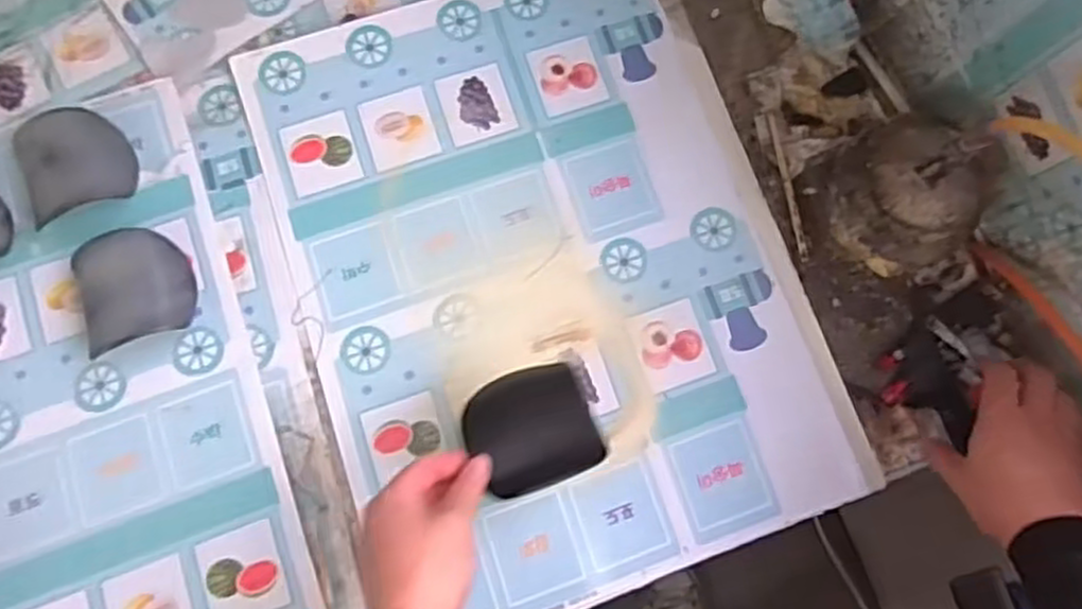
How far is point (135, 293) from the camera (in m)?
0.620
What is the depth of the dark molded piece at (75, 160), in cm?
65.8
